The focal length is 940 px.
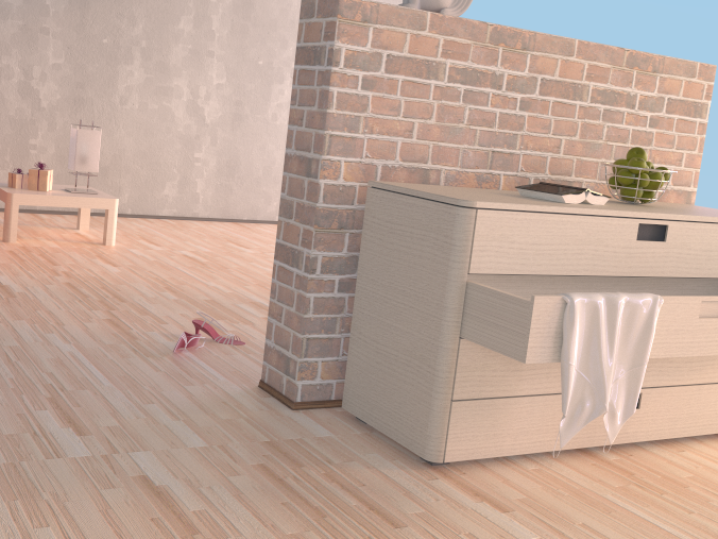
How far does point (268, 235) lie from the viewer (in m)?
5.80

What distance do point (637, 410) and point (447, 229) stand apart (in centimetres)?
78

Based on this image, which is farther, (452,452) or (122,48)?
(122,48)

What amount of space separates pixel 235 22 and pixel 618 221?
13.9 ft

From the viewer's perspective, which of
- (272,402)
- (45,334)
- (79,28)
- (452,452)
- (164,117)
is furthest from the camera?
(164,117)

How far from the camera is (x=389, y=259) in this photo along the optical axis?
2.28m

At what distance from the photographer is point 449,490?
2.04 meters

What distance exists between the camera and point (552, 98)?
2.71 metres

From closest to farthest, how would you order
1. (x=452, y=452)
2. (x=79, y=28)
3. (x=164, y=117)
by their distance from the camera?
(x=452, y=452) < (x=79, y=28) < (x=164, y=117)

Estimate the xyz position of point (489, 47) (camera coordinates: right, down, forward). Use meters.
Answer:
(0.35, -0.60, 2.56)

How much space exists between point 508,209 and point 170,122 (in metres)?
4.16

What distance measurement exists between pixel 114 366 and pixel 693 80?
198 centimetres

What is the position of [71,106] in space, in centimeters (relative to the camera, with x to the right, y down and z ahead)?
(-173, -98, 556)

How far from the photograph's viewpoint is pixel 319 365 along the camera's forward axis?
2.47 metres

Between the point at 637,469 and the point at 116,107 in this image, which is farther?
the point at 116,107

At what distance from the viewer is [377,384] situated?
91.2 inches

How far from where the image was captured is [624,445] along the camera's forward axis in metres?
2.50

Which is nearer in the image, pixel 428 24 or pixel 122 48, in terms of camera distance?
pixel 428 24

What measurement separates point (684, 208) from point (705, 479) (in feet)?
2.56

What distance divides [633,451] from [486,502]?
0.64m

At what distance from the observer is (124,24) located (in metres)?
5.63

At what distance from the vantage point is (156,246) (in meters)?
4.87

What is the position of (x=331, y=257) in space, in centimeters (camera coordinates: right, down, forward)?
(-7, -3, 242)
